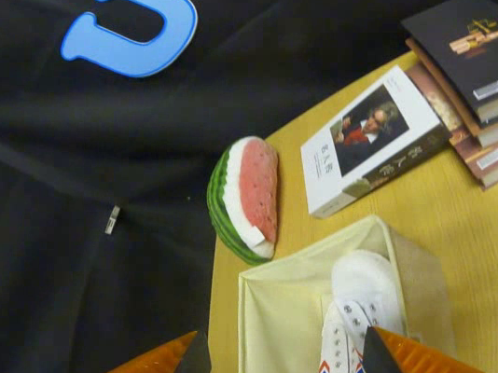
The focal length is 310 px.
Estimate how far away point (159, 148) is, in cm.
92.0
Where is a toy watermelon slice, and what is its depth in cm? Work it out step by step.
Location: (242, 186)
Edges: (207, 200), (276, 200)
Apparent size = 276 - 207 = 69 px
True size ~ 14.4 cm
Distance from the camera = focal length * true size / apparent size = 310 * 14.4 / 69 = 64.7 cm
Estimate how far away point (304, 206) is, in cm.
61.7
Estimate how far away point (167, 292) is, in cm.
107.2
